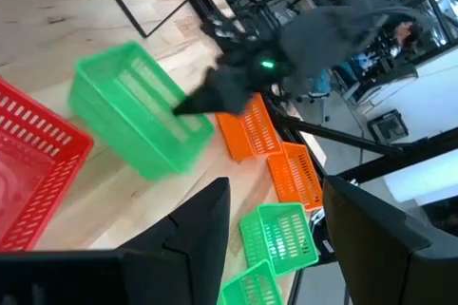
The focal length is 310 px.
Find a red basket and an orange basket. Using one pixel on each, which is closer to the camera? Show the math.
Red basket: at (13, 149), depth ≈ 30.9 cm
Orange basket: at (290, 165), depth ≈ 72.6 cm
Depths: 30.9 < 72.6
Closer: red basket
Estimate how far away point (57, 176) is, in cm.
30.5
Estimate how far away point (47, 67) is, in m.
0.376
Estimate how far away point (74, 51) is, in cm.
41.5
